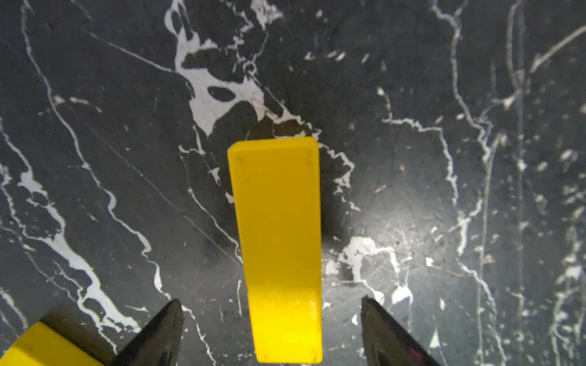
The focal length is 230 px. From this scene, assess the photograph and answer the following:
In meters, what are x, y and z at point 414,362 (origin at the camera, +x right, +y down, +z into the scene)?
(0.034, 0.047, 0.068)

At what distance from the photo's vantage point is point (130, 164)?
8.8 cm

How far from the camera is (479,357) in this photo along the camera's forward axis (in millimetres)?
122

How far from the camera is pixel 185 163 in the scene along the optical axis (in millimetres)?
88

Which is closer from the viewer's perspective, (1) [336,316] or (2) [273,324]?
(2) [273,324]

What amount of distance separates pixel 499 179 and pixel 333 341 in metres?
0.098

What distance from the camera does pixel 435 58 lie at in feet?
0.258

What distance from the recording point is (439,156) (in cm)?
8.9

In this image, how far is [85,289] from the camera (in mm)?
107

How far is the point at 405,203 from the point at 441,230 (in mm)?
20

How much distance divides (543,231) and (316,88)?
0.343 feet

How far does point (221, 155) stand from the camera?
8.7cm

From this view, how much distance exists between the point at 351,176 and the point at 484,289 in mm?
78

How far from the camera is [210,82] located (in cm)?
7.9

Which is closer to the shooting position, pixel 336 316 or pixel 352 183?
pixel 352 183

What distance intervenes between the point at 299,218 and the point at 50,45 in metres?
0.104

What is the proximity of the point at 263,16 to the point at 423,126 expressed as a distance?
65mm

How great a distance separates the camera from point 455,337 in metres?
0.118

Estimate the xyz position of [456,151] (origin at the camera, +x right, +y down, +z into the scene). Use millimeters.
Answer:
(59, -11, 89)

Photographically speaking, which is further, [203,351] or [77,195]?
[203,351]

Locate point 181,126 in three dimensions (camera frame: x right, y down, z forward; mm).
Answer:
(-42, -20, 83)
